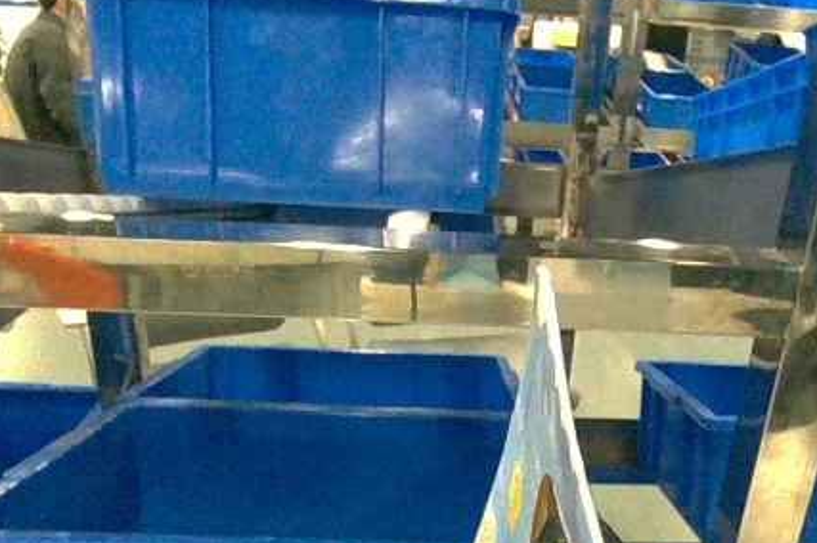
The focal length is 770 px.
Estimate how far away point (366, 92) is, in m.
0.614
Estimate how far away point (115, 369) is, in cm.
106.4
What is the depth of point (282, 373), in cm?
111.8
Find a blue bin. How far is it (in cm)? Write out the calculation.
Location: (389, 123)
Endpoints: (96, 80), (503, 101)
Span in pixels = √((503 − 96)² + (101 − 80)²) = 408 px
True span ≈ 31.9 cm
Distance from the camera = focal length × true span ÷ span in pixels = 770 × 31.9 ÷ 408 = 60.2 cm
